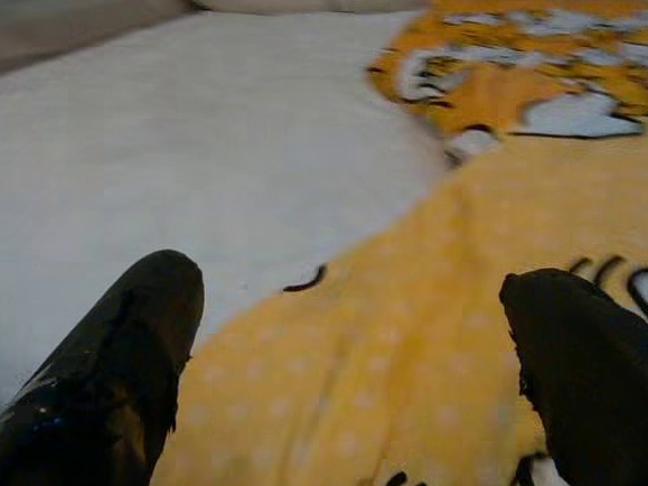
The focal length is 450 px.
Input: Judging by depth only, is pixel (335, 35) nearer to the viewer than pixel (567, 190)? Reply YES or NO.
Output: NO.
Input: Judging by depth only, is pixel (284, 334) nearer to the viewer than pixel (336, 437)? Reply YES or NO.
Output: NO.
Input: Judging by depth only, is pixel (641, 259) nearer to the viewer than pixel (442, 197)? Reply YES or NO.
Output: YES.
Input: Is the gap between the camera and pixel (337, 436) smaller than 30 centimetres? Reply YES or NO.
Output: YES.
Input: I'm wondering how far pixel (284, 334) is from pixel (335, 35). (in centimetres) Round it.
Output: 87 centimetres.
